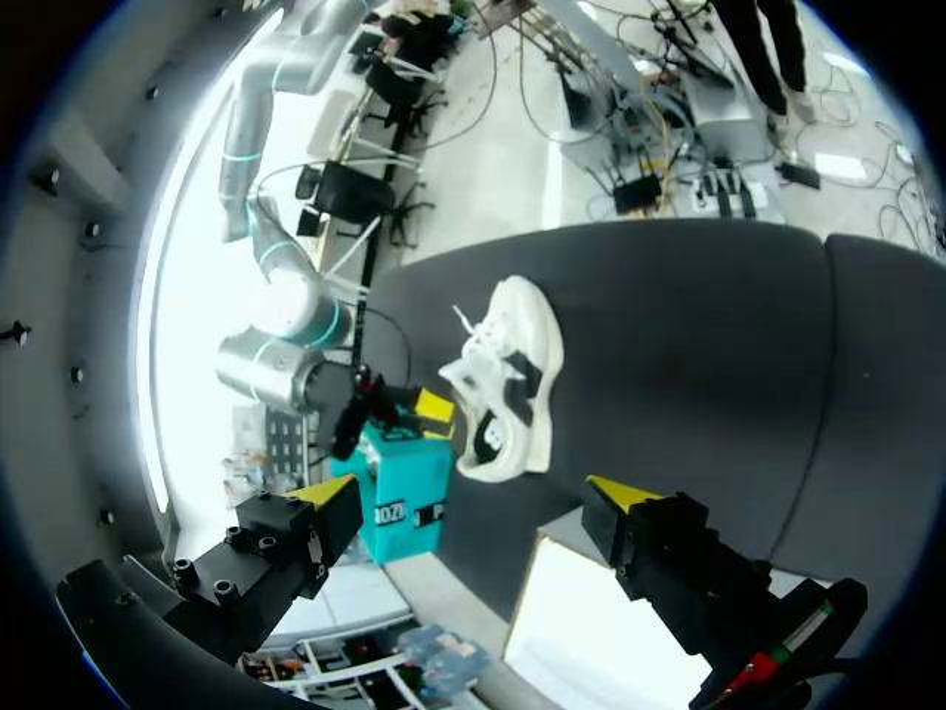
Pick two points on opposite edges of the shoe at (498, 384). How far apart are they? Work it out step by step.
True span ≈ 27.9 cm
Edges: (486, 481), (513, 277)
Apparent span = √((513 - 486)² + (481 - 277)²) = 206 px
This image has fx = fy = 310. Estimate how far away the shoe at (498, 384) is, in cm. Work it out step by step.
Depth = focal length · true span / apparent span = 310 · 27.9 / 206 = 42.0 cm
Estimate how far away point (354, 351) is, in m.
3.23
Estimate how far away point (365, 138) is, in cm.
284.6
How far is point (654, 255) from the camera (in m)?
0.31
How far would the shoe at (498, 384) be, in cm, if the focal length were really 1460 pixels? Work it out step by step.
Depth = focal length · true span / apparent span = 1460 · 27.9 / 206 = 197.7 cm
